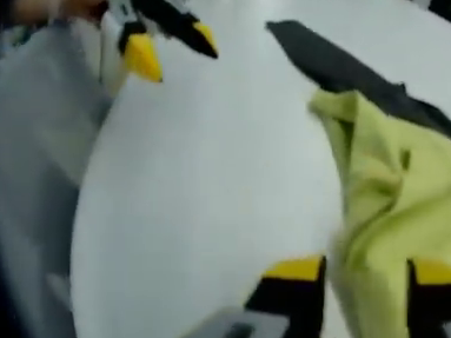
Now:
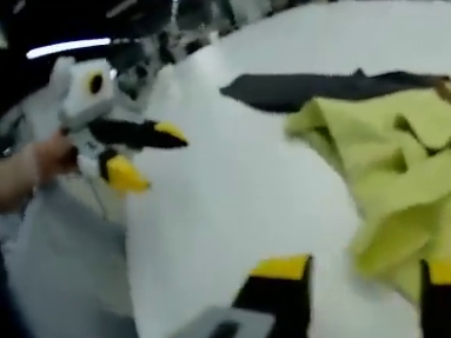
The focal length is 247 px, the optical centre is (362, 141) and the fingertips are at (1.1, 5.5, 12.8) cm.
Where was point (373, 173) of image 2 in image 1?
[370, 192]
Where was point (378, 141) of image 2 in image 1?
[388, 164]
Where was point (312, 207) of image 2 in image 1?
[300, 191]
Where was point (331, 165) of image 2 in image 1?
[335, 159]
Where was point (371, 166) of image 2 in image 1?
[372, 185]
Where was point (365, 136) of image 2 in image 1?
[381, 152]
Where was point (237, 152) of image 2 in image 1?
[255, 95]
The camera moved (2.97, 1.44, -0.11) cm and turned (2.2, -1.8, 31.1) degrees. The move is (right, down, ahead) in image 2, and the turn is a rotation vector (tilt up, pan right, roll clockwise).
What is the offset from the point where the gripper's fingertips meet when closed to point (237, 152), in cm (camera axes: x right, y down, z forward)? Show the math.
Same point in image 1: (255, 95)
Lens distortion: too large to triangulate
Estimated depth ≈ 28.9 cm
Right of the camera ≈ -16.2 cm
Down from the camera ≈ 1.4 cm
Offset = (right, down, depth) - fingertips = (-16.2, 1.4, 28.9) - (1.1, 5.5, 12.8) = (-17.3, -4.1, 16.1) cm
Between the fingers? no
